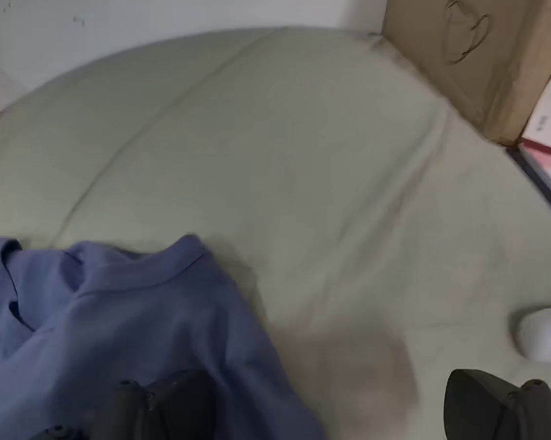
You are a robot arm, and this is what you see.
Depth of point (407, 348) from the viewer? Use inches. 4.5in
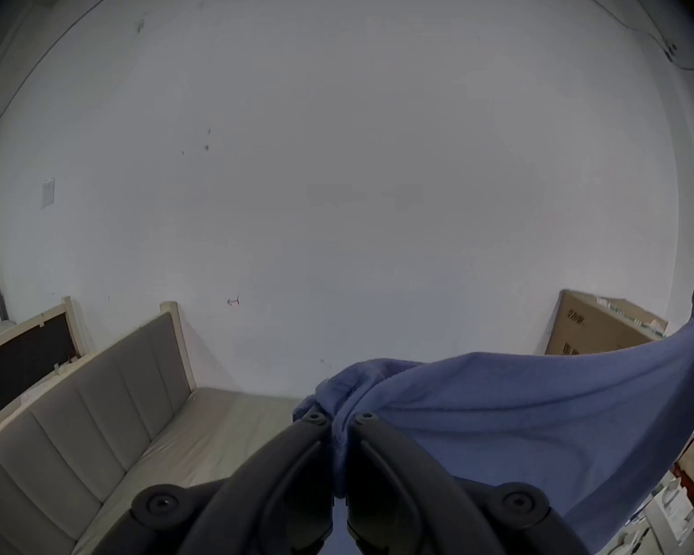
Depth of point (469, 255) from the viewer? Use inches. 30.5in
